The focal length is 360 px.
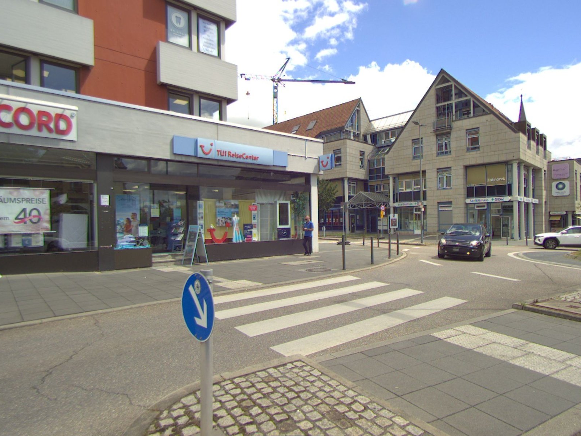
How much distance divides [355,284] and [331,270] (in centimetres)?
220

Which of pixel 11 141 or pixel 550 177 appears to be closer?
pixel 11 141

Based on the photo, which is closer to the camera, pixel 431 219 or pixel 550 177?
pixel 431 219

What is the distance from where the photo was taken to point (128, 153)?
37.1 feet

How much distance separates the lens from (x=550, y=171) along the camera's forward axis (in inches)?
1573

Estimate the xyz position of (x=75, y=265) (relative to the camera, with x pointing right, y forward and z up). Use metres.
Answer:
(-6.27, 10.53, -1.33)

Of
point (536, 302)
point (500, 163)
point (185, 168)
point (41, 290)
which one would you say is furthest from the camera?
point (500, 163)

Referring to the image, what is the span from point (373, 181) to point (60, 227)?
38.2 meters

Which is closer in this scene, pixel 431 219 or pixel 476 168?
pixel 476 168

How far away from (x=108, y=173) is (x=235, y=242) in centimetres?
500

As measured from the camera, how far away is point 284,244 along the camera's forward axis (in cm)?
1556

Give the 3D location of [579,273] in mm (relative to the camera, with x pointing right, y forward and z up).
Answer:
(8661, 10536, -1582)

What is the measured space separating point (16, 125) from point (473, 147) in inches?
1393

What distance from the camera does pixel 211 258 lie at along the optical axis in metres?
13.3

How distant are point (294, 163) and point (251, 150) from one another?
7.53 ft

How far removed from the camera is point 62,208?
1335cm

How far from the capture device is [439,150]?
37.1m

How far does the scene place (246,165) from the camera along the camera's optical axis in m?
14.1

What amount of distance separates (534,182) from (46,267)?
44.3 metres

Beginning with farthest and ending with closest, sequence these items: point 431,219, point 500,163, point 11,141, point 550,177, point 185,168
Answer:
point 550,177
point 431,219
point 500,163
point 185,168
point 11,141

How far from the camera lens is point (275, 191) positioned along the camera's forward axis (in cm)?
1606

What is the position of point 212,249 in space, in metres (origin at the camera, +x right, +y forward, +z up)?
(-2.91, 13.32, -1.11)

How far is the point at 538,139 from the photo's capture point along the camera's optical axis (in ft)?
132
